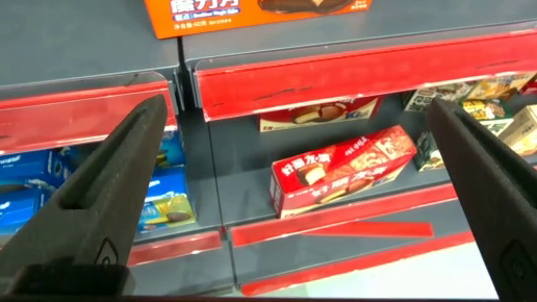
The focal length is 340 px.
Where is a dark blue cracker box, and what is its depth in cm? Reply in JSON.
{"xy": [32, 169], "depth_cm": 47.4}
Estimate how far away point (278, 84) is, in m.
0.26
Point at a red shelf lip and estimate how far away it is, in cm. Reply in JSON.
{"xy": [305, 80], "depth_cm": 26.6}
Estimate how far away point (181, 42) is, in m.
0.27
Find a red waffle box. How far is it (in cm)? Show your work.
Pixel: (331, 173)
Edge pixels: (270, 192), (416, 148)
Span in the image = √((416 - 270)² + (192 - 148)²) = 152 px
Actual span ≈ 25.7 cm
Distance = focal length · actual span / span in the image = 340 · 25.7 / 152 = 57.5 cm
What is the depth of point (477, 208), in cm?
9.2
